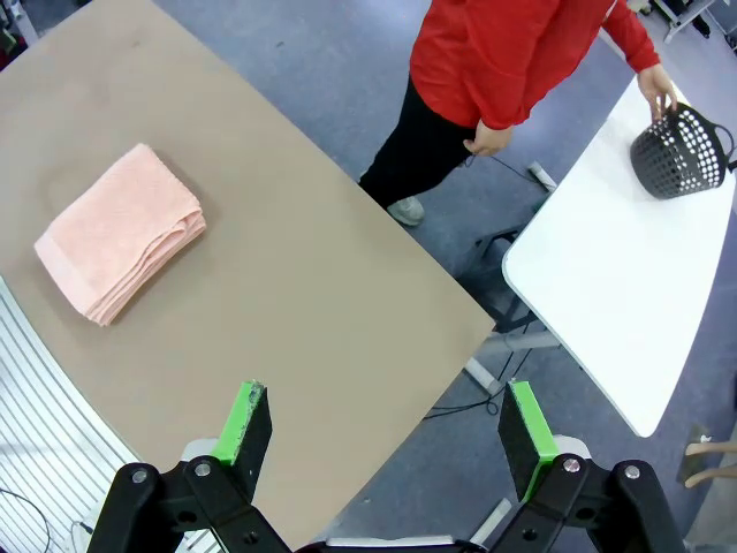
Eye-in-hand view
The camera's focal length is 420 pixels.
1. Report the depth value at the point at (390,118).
Its depth is about 1.80 m.
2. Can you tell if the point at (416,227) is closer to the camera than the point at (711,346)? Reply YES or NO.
YES
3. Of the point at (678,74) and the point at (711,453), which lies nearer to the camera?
The point at (711,453), it seems.
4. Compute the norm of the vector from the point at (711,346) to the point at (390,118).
2.52 m
